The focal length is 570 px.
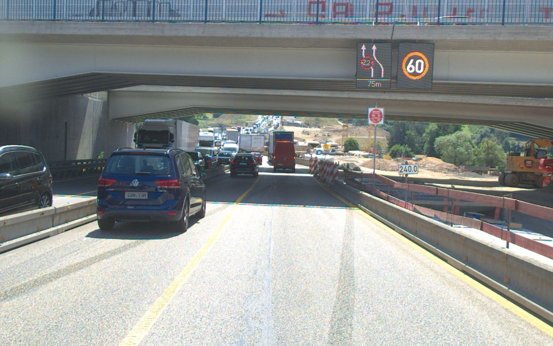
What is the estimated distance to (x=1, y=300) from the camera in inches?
242

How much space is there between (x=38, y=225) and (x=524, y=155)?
143 ft

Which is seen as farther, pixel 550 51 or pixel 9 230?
pixel 550 51

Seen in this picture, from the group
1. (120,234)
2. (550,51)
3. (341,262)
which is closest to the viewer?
(341,262)

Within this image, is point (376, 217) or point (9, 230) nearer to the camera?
point (9, 230)

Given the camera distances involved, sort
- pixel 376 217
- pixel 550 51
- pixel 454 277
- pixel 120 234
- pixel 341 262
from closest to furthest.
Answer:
1. pixel 454 277
2. pixel 341 262
3. pixel 120 234
4. pixel 376 217
5. pixel 550 51

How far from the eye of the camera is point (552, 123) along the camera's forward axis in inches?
1929

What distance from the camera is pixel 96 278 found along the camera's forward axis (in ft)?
23.8

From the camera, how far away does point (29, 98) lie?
34.6 meters

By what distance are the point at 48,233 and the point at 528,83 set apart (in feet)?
59.7

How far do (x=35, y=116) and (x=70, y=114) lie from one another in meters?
6.95

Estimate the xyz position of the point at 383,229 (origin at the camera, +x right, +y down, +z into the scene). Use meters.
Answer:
(2.42, 1.23, 12.85)

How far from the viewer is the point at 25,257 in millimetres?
8594

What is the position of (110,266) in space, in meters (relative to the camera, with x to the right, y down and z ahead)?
(-2.35, 1.25, 8.13)

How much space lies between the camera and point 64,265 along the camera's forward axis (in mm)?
8102

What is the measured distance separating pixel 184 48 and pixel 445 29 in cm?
1111

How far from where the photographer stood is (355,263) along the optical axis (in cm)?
859

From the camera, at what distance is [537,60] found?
71.0 feet

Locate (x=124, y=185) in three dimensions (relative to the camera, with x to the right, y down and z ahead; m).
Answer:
(-2.72, 0.21, 10.30)

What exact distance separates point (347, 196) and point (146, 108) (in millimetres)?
39922

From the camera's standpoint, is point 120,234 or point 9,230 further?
point 120,234

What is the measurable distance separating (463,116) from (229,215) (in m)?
40.4

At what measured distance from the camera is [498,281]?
6963 millimetres
